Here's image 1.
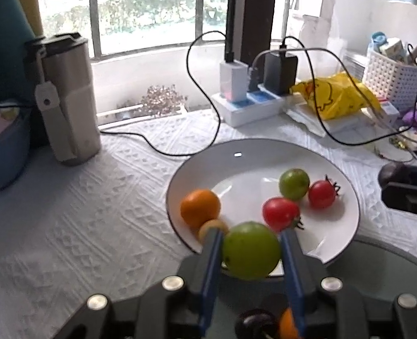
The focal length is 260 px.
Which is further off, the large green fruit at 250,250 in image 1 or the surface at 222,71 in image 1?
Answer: the surface at 222,71 in image 1
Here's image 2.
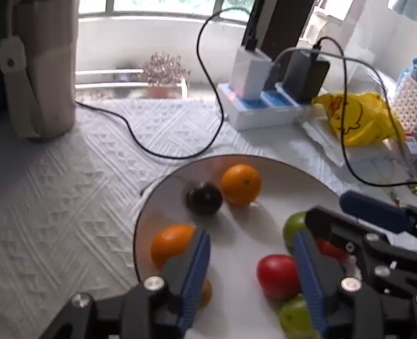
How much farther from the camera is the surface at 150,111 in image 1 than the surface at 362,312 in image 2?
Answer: 1600 millimeters
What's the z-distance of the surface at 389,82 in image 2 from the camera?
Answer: 1520 millimeters
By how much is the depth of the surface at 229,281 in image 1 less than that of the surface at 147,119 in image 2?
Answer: 100 millimeters
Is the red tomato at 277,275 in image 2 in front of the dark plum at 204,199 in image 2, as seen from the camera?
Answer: yes
